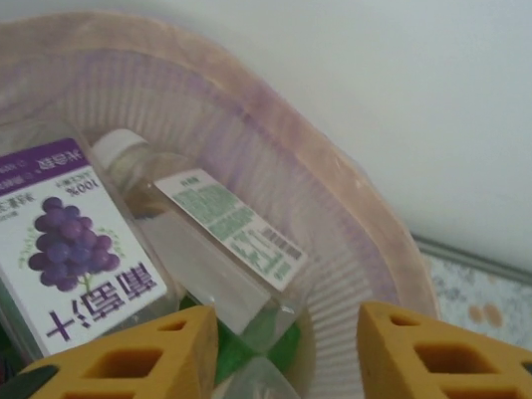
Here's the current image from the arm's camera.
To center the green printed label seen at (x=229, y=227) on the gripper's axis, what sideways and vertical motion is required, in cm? 3.3 centimetres left, then 5.4 centimetres down
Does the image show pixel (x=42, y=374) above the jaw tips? No
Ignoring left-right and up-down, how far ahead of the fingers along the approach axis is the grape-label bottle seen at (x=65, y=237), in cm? 7.5 centimetres
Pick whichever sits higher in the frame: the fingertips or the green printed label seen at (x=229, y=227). The green printed label seen at (x=229, y=227)
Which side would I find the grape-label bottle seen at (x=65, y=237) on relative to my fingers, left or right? Left
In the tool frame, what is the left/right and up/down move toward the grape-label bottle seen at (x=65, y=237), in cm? 9.9 centimetres left, then 2.7 centimetres down
